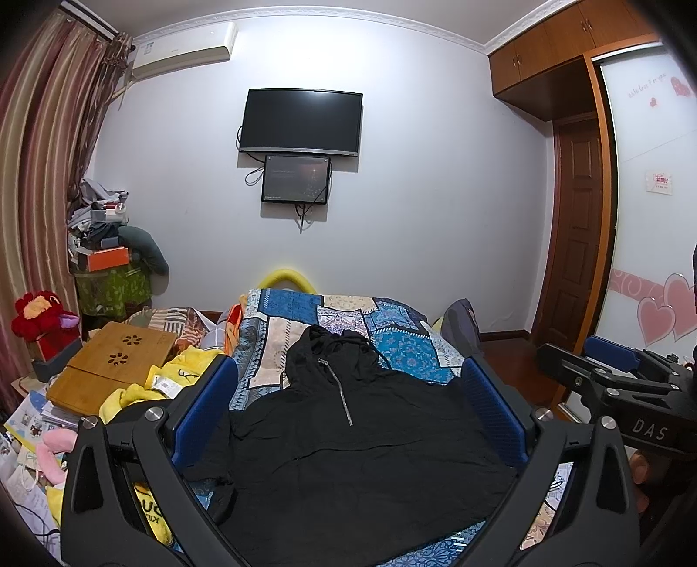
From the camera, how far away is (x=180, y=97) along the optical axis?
1245mm

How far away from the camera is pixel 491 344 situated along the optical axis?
76.45 inches

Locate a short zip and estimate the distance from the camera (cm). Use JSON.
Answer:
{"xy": [342, 394], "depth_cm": 53.4}

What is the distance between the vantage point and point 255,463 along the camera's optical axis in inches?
13.31

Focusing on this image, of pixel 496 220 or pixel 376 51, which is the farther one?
pixel 496 220

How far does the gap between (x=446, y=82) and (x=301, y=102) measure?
1066mm

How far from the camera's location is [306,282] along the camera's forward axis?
5.537 feet

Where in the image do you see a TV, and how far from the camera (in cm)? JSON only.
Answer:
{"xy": [301, 122], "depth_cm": 137.4}

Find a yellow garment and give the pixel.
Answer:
[174, 375]

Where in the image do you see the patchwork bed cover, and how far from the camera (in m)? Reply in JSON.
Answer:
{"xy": [392, 345], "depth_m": 0.788}

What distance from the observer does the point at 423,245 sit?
1.74m

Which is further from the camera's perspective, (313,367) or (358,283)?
(358,283)

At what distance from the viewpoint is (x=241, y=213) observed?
1.54 meters

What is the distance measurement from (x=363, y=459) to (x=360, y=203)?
1.48 m

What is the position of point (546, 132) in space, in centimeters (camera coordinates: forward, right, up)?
(162.8, 176.0, 132.1)

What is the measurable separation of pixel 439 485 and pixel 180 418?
1.225 ft

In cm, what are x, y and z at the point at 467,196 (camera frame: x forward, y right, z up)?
(169.1, 83.1, 59.6)

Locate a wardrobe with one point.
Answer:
[654, 218]

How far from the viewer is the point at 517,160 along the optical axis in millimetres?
1667

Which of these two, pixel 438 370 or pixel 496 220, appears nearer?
pixel 438 370

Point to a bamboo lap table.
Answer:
(113, 367)

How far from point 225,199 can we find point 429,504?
1725mm

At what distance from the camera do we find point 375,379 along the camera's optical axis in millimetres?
581
